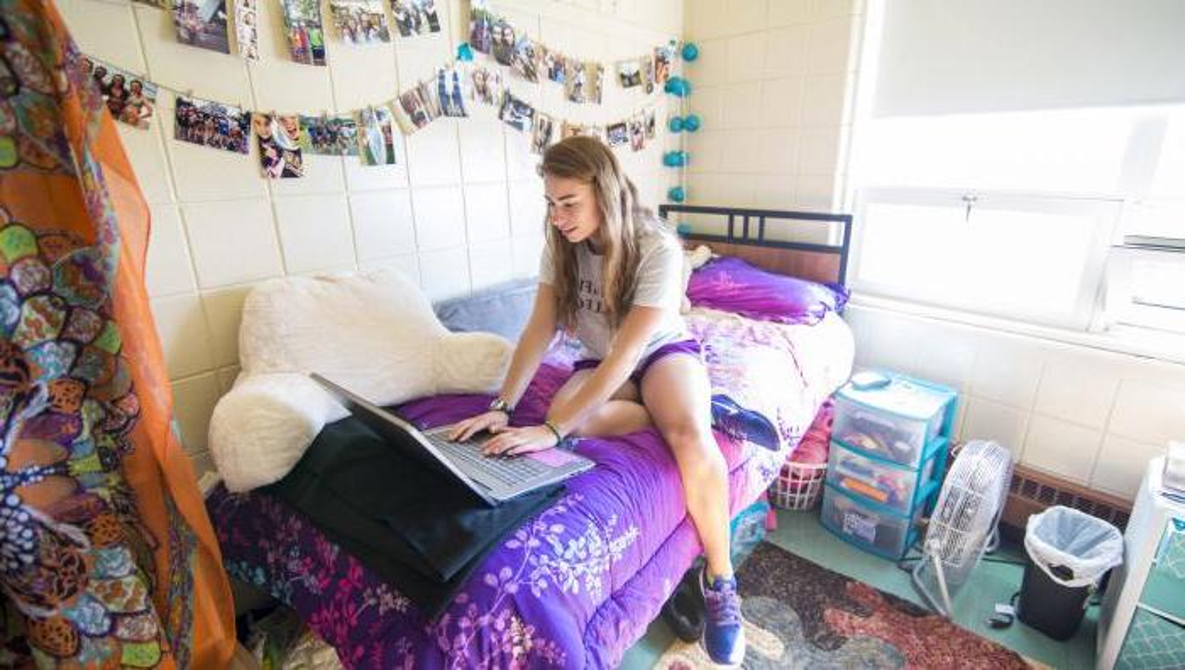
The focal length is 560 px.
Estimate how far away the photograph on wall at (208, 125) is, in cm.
135.0
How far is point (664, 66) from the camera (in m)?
2.58
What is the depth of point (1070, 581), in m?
1.47
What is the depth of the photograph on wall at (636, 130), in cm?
253.9
